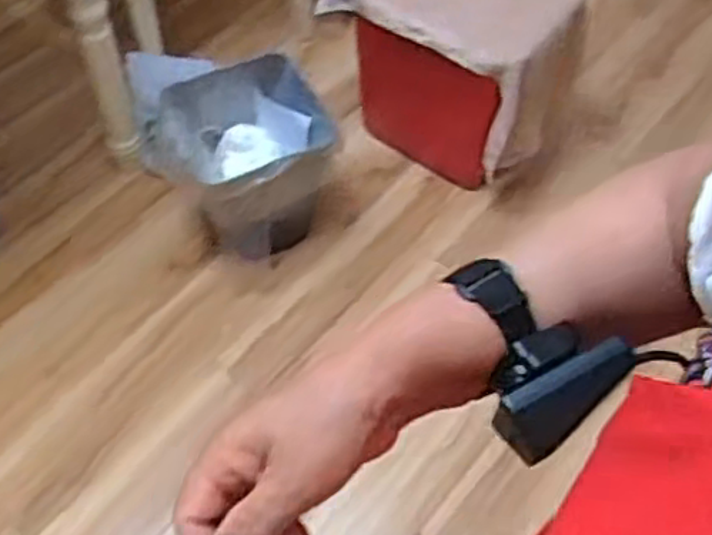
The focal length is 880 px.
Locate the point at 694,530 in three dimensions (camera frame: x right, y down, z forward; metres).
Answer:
(0.089, 0.069, 0.246)

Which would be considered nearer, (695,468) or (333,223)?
(695,468)

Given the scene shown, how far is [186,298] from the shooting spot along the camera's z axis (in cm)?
150.7

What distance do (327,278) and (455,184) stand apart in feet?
1.024

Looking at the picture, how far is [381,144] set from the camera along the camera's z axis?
169.0 cm

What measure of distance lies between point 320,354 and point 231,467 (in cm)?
108.4

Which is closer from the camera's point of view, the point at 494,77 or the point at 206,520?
the point at 206,520

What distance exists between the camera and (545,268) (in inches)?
67.84

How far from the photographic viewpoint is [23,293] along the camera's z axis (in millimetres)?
1627

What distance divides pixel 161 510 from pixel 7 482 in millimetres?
260

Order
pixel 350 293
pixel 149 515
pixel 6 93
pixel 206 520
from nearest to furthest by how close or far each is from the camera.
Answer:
pixel 206 520
pixel 149 515
pixel 350 293
pixel 6 93

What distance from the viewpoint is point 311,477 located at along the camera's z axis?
0.402 m

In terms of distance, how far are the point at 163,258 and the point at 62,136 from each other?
1.239ft

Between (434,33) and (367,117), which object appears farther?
(367,117)

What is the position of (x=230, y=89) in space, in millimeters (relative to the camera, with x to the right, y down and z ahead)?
(-216, -307, 1486)

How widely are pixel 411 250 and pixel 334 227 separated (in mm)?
150

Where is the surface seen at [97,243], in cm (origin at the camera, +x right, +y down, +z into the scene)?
(-49.4, -4.6, 165.2)

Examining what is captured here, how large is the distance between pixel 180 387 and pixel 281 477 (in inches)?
41.47

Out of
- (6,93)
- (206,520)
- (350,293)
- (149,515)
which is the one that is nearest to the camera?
(206,520)

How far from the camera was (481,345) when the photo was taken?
0.424m

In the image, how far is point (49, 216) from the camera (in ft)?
5.605

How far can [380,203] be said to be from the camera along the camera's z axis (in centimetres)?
167.4

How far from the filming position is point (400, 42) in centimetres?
143.4
